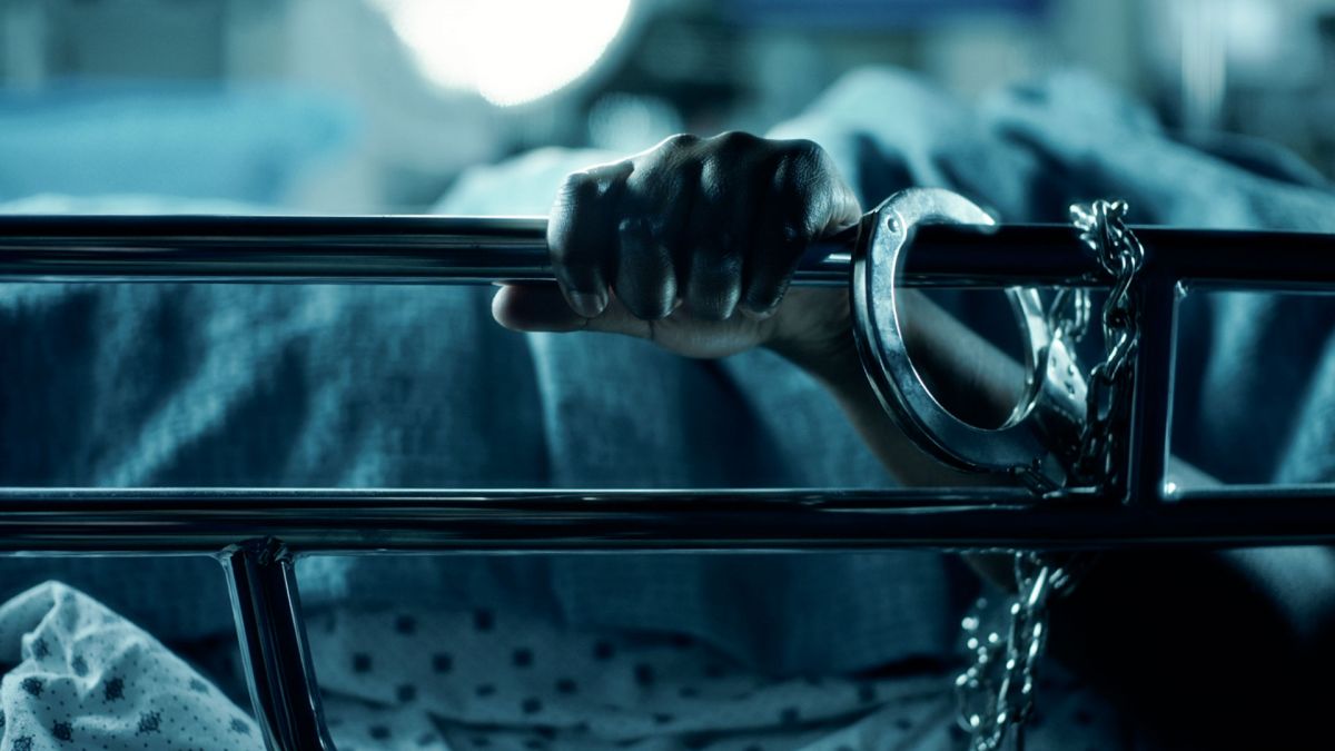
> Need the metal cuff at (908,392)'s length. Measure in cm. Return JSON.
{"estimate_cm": 9.3}
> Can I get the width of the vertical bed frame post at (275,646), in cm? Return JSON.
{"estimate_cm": 1.8}
